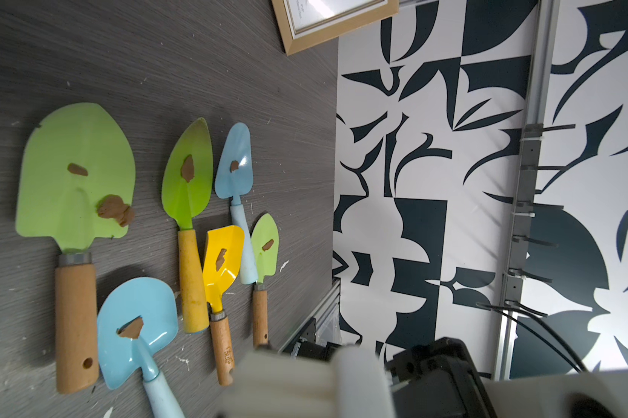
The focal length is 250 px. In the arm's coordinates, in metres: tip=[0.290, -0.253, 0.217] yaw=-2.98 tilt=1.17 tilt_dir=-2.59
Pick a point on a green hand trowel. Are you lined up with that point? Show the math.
Green hand trowel: at (77, 167)
Where the gripper would land if lowered vertically: (60, 285)
Error right in the picture ≈ 0.020 m
Error up in the picture ≈ 0.076 m
Picture right, in the arm's axes = (cos(yaw), sin(yaw)) = (cos(-2.98), sin(-2.98)) = (-0.987, -0.161)
Picture up, in the arm's axes = (-sin(yaw), cos(yaw)) = (0.161, -0.987)
Move = error right × picture right + error up × picture up = 0.020 × (-0.987, -0.161) + 0.076 × (0.161, -0.987) = (-0.008, -0.078) m
New position = tip + move = (0.290, -0.253) + (-0.008, -0.078) = (0.282, -0.331) m
Length of the move = √((-0.008)² + (-0.078)²) = 0.078 m
Lined up (within 0.02 m)? 0.078 ≥ 0.02, so no
